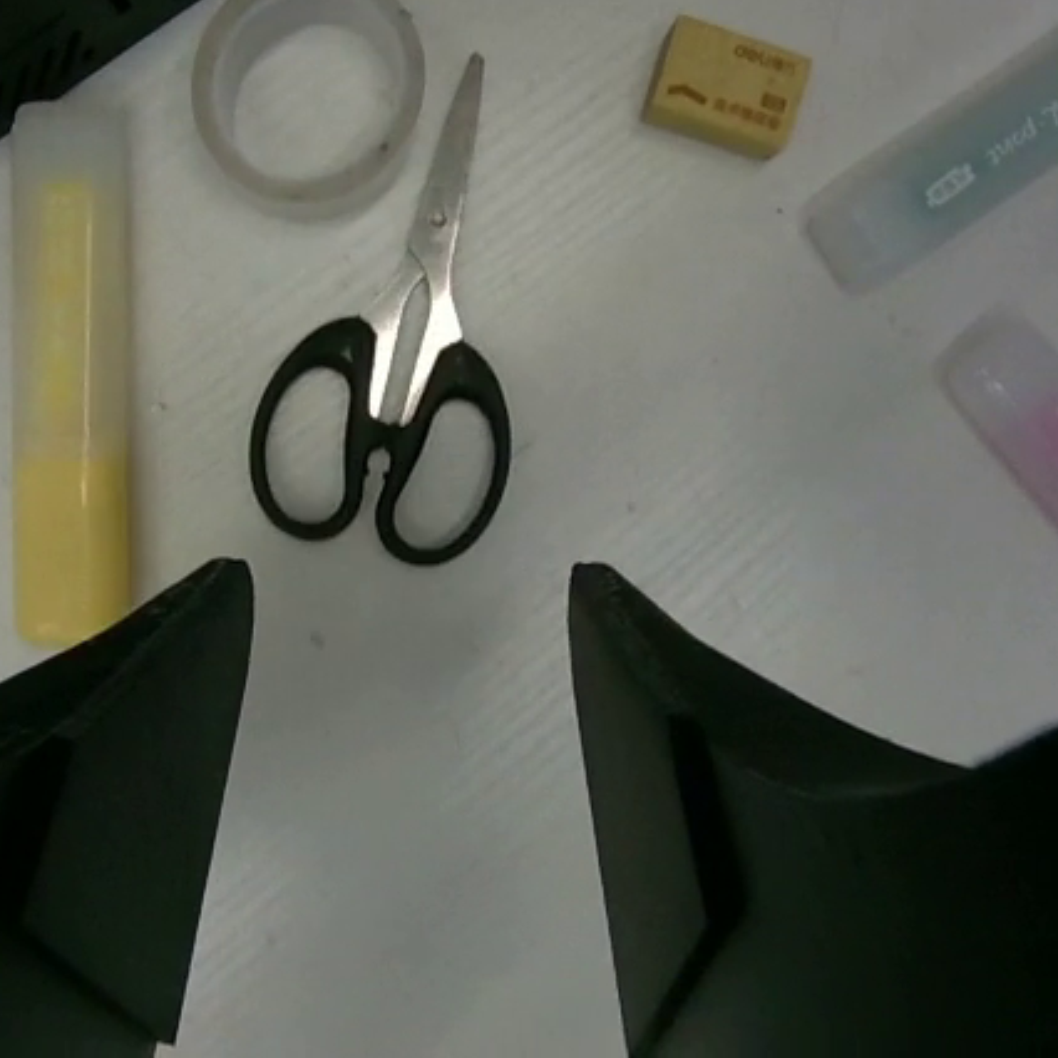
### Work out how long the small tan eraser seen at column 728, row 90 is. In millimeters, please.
33 millimeters.

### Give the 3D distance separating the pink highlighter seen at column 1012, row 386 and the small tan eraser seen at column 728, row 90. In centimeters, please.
9.5 centimeters.

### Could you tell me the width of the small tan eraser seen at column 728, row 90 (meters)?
0.023 meters.

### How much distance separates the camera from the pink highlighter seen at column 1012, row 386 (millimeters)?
224 millimeters.

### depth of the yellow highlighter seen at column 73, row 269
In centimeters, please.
20.7 centimeters.

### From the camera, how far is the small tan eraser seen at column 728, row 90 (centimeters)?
21.4 centimeters.

